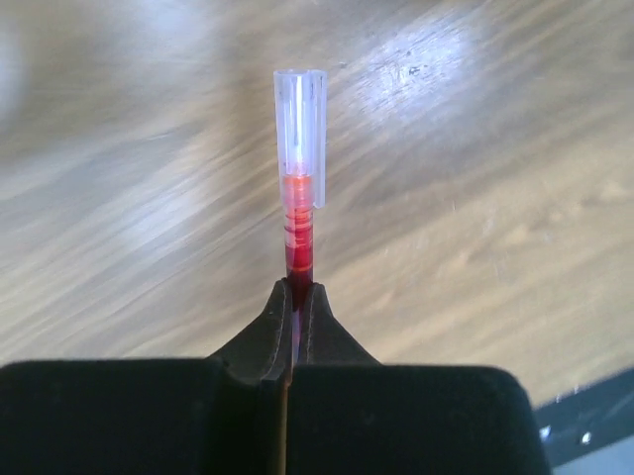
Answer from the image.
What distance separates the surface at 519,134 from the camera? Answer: 169 mm.
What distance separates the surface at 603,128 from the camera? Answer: 175 mm.
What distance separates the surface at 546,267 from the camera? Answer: 220 mm.
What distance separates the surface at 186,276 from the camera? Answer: 180 mm.
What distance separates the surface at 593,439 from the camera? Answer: 362 mm.
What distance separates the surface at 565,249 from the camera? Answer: 214 mm.
